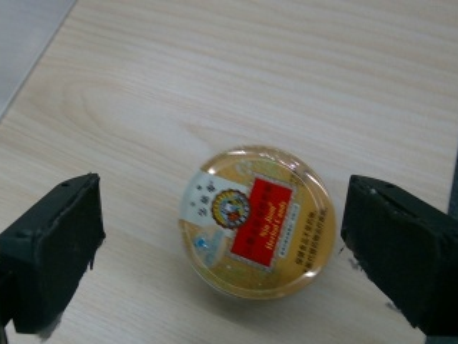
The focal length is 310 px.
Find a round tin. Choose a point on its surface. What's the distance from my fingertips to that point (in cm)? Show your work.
Where the fingertips would meet: at (220, 190), depth: about 11.2 cm
Round tin: at (256, 222), depth: about 13.9 cm
Forward = object depth - fingertip depth = 13.9 - 11.2 = 2.7 cm
Right of the fingertips: about 1.9 cm
Down from the fingertips: about 1.6 cm
Total distance = sqrt(forward^2 + right^2 + down^2) = sqrt(2.7^2 + 1.9^2 + 1.6^2) = 3.7 cm
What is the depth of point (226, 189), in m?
0.145
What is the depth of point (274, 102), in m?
0.184
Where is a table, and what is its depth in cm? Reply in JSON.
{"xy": [265, 79], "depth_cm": 18.9}
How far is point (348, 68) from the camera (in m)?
0.188
